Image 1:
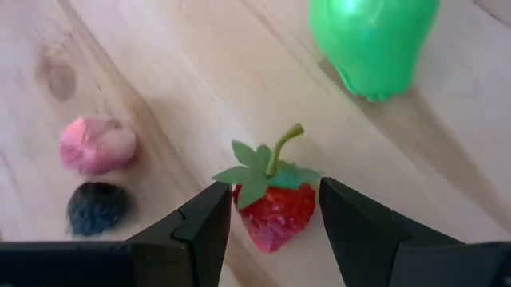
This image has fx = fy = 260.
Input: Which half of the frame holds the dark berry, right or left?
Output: Left
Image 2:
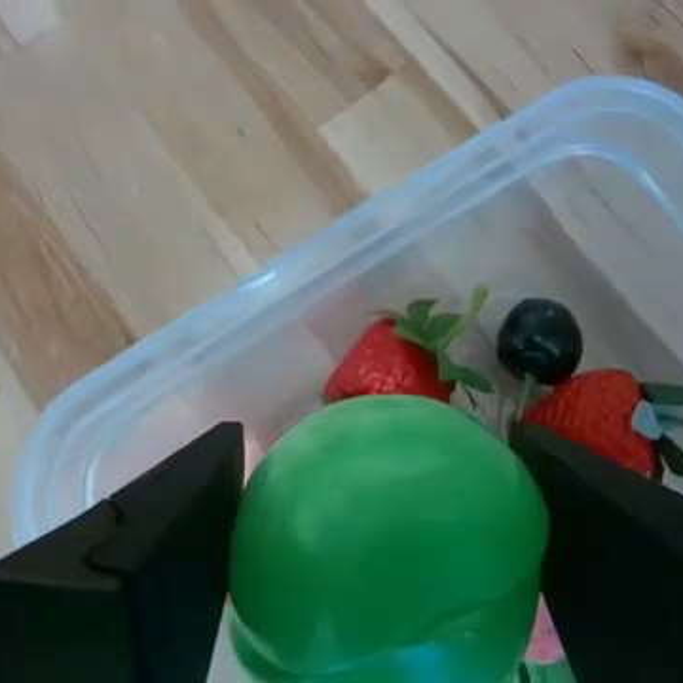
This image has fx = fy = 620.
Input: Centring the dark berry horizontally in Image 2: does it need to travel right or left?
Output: Left
